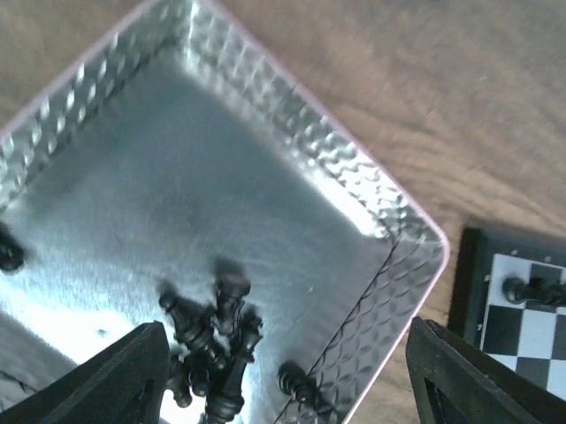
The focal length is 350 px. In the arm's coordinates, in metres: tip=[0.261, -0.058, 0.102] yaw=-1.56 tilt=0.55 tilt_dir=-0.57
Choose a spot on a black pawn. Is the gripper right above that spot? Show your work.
Black pawn: at (225, 401)
Spot straight below the gripper: (238, 289)
Error right in the picture ≈ -0.008 m
Error up in the picture ≈ -0.054 m
Picture right, in the arm's axes = (cos(yaw), sin(yaw)) = (cos(-1.56), sin(-1.56)) = (0.011, -1.000)
Picture up, in the arm's axes = (-sin(yaw), cos(yaw)) = (1.000, 0.011)
Move = error right · picture right + error up · picture up = -0.008 · (0.011, -1.000) + (-0.054) · (1.000, 0.011) = (-0.054, 0.007) m
Target = tip + move = (0.261, -0.058) + (-0.054, 0.007) = (0.207, -0.051) m
Distance to move = √((-0.054)² + 0.007²) = 0.054 m
Lined up (within 0.02 m)? 0.054 ≥ 0.02, so no
